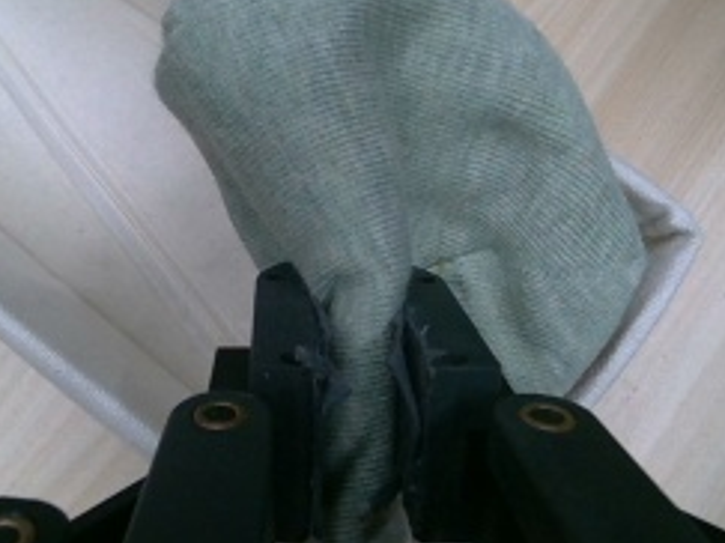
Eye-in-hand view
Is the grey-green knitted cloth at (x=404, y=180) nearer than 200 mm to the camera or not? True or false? true
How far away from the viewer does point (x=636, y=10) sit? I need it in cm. about 26.0 cm
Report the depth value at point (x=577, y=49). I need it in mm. about 255 mm
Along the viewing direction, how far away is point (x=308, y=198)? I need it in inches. about 3.6 in
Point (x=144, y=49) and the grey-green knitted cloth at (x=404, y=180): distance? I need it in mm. about 175 mm
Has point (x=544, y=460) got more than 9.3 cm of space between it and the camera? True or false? false
